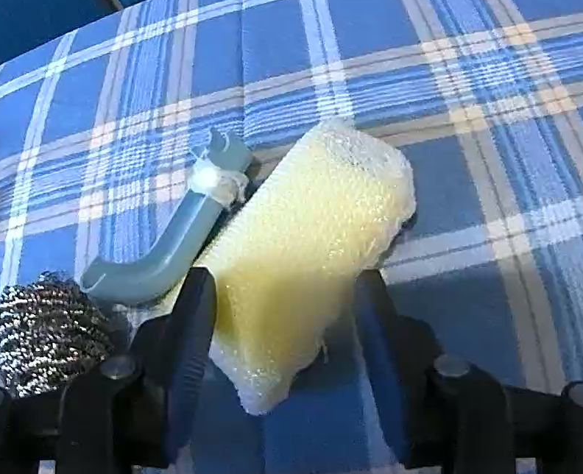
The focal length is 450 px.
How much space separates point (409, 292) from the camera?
0.440 feet

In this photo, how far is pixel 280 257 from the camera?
5.01 inches

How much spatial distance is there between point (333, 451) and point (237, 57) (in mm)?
164

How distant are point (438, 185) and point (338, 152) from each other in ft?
0.122

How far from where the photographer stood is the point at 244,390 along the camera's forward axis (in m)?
0.120

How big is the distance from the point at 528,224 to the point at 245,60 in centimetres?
13.7

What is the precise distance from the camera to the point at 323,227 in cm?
12.9

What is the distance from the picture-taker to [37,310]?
126 mm

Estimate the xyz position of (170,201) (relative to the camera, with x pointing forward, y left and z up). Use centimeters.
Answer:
(16.9, 4.6, 1.3)

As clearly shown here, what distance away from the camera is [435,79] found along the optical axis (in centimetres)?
16.2

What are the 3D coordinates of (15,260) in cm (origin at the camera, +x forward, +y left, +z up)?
(18.0, 12.5, -1.5)

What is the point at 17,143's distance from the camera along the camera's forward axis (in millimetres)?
209

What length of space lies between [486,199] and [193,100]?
0.127 m

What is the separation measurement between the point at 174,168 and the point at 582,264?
15.3 cm

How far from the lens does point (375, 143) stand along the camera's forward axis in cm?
13.7

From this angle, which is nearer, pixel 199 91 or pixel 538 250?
pixel 538 250

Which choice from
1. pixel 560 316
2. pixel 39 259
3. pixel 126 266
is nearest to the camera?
pixel 560 316

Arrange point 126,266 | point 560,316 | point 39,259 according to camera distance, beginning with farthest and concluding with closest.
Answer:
point 39,259 > point 126,266 > point 560,316

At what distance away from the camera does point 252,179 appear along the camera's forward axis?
16.4cm

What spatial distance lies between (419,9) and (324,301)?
0.140m

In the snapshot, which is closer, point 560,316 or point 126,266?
point 560,316

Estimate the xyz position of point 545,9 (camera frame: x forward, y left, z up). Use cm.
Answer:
(16.3, -11.8, 9.9)

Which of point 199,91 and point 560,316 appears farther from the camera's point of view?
point 199,91
